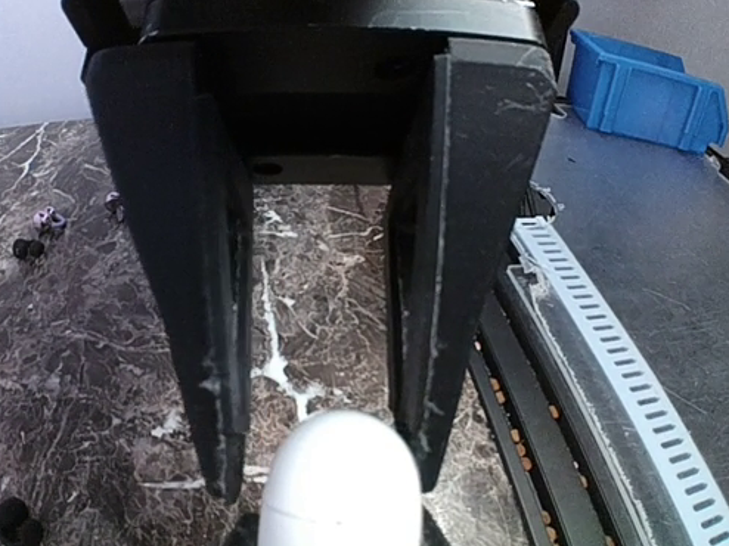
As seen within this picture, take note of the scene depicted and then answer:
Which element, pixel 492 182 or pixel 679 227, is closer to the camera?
pixel 492 182

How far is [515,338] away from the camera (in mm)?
318

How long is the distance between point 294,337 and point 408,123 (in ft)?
0.664

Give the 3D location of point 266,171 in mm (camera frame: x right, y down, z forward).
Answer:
(-25, -26, 128)

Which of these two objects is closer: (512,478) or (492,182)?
(492,182)

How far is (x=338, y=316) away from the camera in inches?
12.59

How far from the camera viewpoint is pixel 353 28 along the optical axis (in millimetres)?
76

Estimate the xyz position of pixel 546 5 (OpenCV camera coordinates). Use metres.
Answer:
(0.039, -0.055, 0.091)

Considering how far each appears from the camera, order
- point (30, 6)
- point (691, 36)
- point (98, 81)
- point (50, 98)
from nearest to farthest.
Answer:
point (98, 81)
point (30, 6)
point (50, 98)
point (691, 36)

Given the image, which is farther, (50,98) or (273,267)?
(50,98)

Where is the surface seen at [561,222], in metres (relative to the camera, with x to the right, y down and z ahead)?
(0.177, -0.045, 0.431)

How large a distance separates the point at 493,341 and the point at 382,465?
256mm

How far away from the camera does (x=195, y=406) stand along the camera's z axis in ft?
0.264

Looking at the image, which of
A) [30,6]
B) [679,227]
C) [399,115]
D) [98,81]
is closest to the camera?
[98,81]

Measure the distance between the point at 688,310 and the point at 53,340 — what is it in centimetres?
46.0

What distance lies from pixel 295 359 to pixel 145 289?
0.120m

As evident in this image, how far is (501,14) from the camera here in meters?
0.080

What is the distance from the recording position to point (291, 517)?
0.208 feet

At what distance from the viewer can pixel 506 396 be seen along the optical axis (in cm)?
28.2

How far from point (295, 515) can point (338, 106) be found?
8.8 centimetres

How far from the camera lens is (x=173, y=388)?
261 mm

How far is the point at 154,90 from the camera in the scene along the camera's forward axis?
71 millimetres

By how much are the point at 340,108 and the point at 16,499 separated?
224 millimetres
